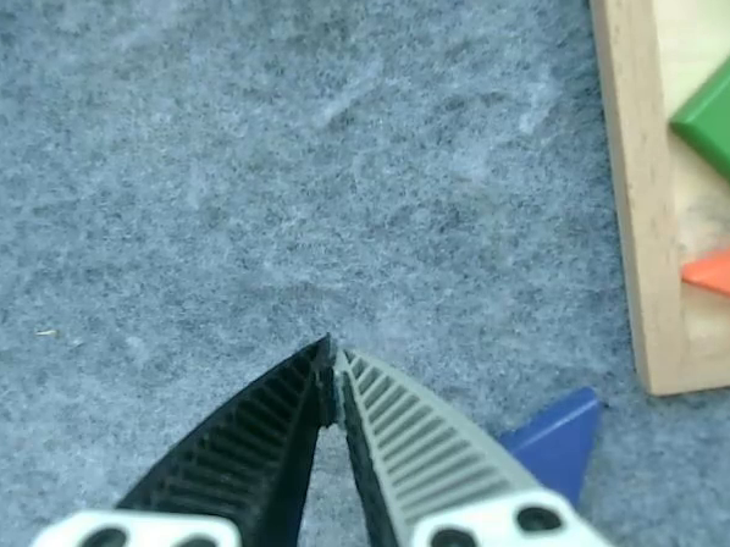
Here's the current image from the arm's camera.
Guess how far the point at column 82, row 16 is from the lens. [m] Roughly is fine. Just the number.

0.13

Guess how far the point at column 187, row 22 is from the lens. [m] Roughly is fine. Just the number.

0.13

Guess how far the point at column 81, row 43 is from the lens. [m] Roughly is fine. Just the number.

0.13

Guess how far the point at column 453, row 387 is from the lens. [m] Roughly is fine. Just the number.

0.14

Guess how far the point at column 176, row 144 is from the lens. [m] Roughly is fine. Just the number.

0.13

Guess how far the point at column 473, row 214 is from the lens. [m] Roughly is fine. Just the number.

0.13

